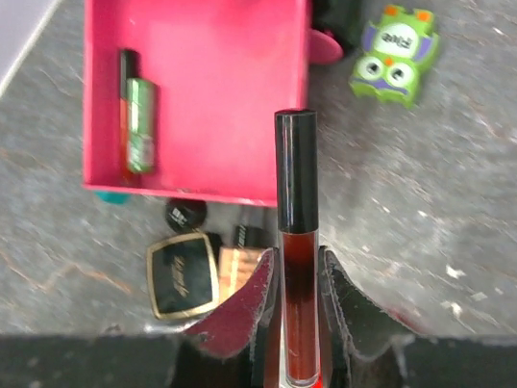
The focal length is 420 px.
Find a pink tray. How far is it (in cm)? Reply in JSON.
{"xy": [215, 32], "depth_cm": 29.7}
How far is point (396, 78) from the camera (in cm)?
30.4
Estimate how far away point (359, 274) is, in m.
0.311
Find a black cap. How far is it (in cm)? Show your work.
Position in the image: (297, 147)
Edges: (295, 109), (299, 233)
Apparent size = sqrt((299 - 295)**2 + (233 - 109)**2) = 124 px
Physical size ~ 3.9 cm
Distance = focal length * physical size / apparent size = 420 * 3.9 / 124 = 13.2 cm
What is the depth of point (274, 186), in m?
0.287
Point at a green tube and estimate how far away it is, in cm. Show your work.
Position in the image: (138, 86)
Edges: (141, 79), (141, 173)
Apparent size = 173 - 79 = 94 px
Physical size ~ 7.0 cm
Distance = focal length * physical size / apparent size = 420 * 7.0 / 94 = 31.3 cm
